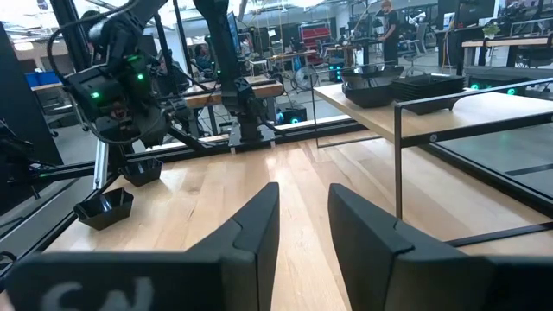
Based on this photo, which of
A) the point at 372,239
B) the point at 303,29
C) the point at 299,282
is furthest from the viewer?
the point at 303,29

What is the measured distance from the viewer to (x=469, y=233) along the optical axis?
358 millimetres

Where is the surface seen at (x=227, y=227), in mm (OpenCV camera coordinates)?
(-12, 18, 70)

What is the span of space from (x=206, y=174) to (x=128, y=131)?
0.196 meters

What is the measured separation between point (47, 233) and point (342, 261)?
1.941 feet

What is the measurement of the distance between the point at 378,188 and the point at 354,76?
0.197 m

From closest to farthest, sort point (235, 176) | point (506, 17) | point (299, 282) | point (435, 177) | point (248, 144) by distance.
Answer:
point (299, 282) → point (435, 177) → point (235, 176) → point (248, 144) → point (506, 17)

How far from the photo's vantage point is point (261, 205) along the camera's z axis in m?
0.084

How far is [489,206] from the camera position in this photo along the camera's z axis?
16.00 inches

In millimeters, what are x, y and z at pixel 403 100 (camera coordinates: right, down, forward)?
(161, -71, 354)

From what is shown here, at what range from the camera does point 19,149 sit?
2.439ft

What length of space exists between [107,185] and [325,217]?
1.748 ft

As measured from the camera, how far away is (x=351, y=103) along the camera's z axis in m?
0.455

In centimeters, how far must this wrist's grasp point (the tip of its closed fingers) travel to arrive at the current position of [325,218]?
33.6

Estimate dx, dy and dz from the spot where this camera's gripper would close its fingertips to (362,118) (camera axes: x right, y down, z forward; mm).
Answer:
(105, -69, 268)

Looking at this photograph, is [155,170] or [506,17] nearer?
[155,170]

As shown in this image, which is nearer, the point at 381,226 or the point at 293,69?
the point at 381,226

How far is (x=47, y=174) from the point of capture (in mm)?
760

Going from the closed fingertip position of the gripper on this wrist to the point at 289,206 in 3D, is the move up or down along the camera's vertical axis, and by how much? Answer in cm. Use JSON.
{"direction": "down", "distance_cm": 6.6}

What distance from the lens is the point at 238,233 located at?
0.219 ft

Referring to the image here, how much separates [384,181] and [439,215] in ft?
0.403

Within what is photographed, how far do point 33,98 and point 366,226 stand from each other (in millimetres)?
1354

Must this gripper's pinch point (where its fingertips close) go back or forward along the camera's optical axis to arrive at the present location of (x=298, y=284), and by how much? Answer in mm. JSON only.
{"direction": "forward", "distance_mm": 209}

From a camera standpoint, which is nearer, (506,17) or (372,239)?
(372,239)

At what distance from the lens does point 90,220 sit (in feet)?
1.519

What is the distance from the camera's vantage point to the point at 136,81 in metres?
0.499

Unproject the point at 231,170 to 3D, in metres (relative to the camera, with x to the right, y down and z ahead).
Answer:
(-0.106, 0.032, 0.653)
